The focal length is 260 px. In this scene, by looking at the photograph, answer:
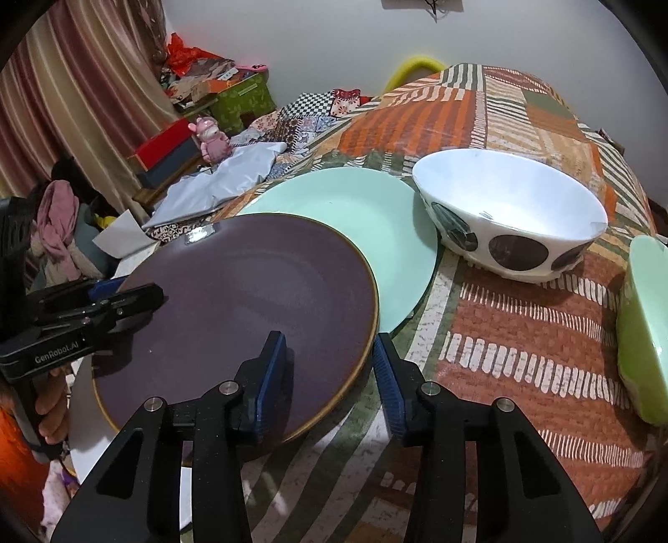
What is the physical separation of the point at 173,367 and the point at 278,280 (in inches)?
3.46

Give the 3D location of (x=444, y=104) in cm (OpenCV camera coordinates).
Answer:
(17.6, -26.0, 29.5)

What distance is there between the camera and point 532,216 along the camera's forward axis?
155mm

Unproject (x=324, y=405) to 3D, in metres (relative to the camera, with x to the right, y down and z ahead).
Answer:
(-0.001, 0.053, 0.098)

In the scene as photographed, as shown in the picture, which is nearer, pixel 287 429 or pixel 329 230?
pixel 287 429

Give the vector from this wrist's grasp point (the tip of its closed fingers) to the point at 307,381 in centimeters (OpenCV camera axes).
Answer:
(-1.0, 1.1, -1.9)

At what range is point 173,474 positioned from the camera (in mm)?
48

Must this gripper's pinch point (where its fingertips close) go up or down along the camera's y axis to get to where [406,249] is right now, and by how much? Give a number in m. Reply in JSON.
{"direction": "up", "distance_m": 0.055}

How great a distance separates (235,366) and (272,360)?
48 millimetres

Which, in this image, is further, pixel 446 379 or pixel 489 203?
pixel 489 203

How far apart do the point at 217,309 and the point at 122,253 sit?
70.1 cm

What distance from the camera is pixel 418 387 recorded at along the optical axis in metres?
0.076

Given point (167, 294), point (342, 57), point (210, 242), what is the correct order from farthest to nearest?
point (342, 57) → point (210, 242) → point (167, 294)

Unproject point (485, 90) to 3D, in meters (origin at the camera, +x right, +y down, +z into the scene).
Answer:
(0.302, -0.355, 0.322)

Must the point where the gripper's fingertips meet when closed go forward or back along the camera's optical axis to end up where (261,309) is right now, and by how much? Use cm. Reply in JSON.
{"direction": "forward", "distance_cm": 2.5}

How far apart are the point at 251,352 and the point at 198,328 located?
44 millimetres

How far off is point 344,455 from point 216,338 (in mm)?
99

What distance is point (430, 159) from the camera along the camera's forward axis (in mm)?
174

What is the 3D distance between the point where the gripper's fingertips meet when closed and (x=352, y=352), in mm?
18

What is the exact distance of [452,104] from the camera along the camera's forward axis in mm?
293

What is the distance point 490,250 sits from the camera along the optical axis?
0.376 ft

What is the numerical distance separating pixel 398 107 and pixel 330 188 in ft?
0.769

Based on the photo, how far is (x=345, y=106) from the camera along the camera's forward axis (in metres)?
0.780

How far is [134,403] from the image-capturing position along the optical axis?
107mm

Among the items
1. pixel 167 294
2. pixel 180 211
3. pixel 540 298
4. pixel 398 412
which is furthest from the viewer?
pixel 180 211

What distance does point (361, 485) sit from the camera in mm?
85

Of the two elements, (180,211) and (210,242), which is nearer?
(210,242)
